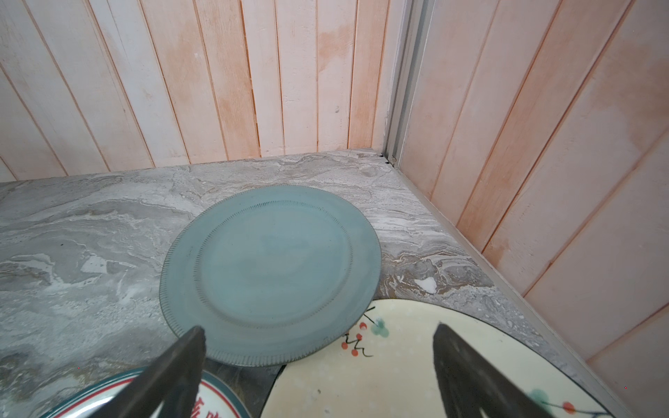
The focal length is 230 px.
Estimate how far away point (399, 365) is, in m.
0.171
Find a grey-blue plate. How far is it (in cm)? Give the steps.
Pixel: (270, 275)
Edge pixels: (169, 325), (370, 225)
Apparent size = √((370 - 169)² + (325 - 225)²) = 225 px
Real size ≈ 21.3 cm
Depth = focal length · real size / apparent size = 230 · 21.3 / 225 = 21.8 cm
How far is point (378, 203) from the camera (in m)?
0.349
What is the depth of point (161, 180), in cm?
39.5
